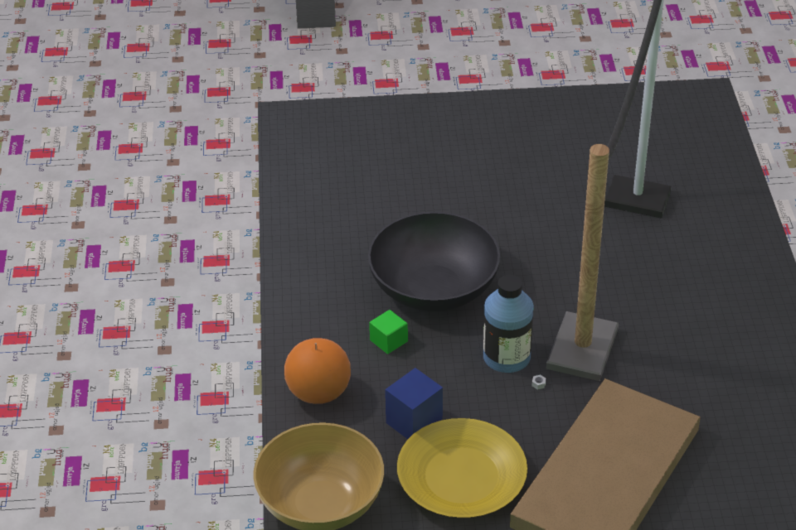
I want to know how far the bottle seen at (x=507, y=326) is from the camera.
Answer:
2.12 m
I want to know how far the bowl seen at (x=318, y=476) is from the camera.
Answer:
2.04 m
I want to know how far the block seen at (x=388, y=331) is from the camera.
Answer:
2.18 m
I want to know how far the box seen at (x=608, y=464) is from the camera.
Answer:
2.02 m
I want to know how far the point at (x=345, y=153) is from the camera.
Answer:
2.51 m
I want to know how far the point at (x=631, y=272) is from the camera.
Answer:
2.31 m
